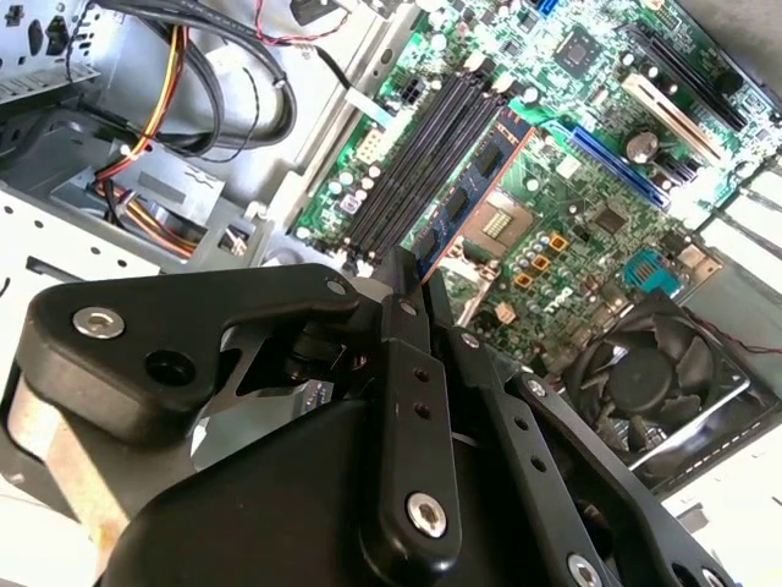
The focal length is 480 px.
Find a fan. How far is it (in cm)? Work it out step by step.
Pixel: (648, 373)
Endpoints: (606, 333), (710, 442)
Apparent size = sqrt((710 - 606)^2 + (442 - 333)^2) = 151 px
Physical size: about 9.2 cm
Distance from the camera = focal length * physical size / apparent size = 480 * 9.2 / 151 = 29.2 cm
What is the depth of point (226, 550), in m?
0.053
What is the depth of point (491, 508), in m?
0.076
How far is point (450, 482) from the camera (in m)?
0.069
